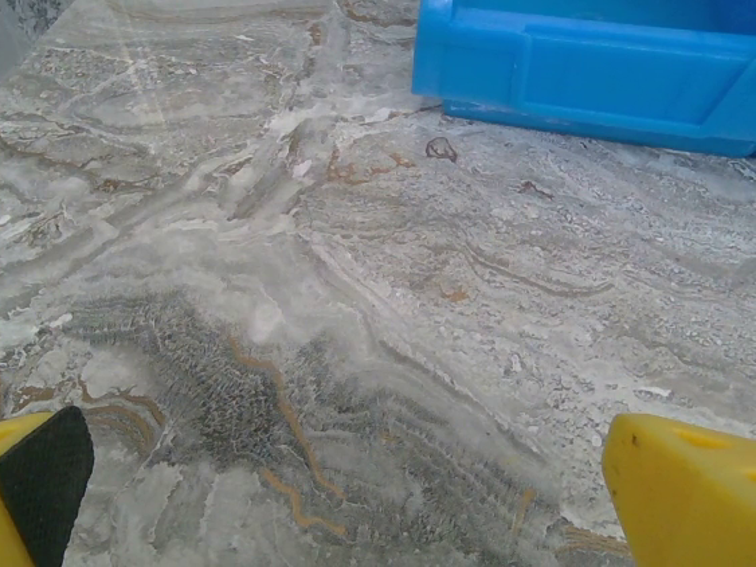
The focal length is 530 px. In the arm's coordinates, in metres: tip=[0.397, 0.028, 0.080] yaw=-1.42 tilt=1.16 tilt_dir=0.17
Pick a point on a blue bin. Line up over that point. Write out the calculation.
Blue bin: at (611, 30)
Going straight down, the gripper lands at: (348, 528)
Gap right in the image ~ 0.094 m
Gap up in the image ~ 0.140 m
Image right, in the arm's axes = (cos(yaw), sin(yaw)) = (cos(-1.42), sin(-1.42)) = (0.150, -0.989)
Image up, in the arm's axes = (-sin(yaw), cos(yaw)) = (0.989, 0.150)
Move = gap right * image right + gap up * image up = 0.094 * (0.150, -0.989) + 0.140 * (0.989, 0.150) = (0.153, -0.072) m
New position = tip + move = (0.397, 0.028) + (0.153, -0.072) = (0.550, -0.044) m
Distance to move = sqrt(0.153**2 + (-0.072)**2) = 0.169 m
Lined up before moving (within 0.02 m)? 0.169 >= 0.02, so no
